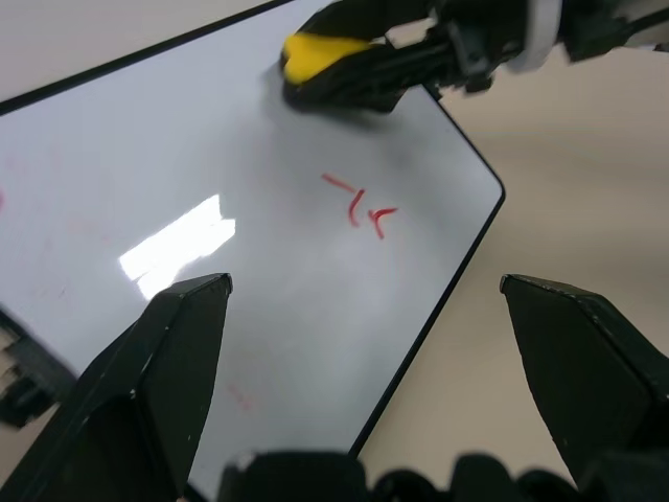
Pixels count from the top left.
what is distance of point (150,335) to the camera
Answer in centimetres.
6.6 centimetres
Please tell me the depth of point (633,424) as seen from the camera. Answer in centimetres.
6.2 centimetres
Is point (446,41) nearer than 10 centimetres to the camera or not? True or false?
false
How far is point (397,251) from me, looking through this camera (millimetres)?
222 millimetres
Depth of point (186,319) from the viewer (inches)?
2.9 inches
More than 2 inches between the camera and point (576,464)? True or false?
true
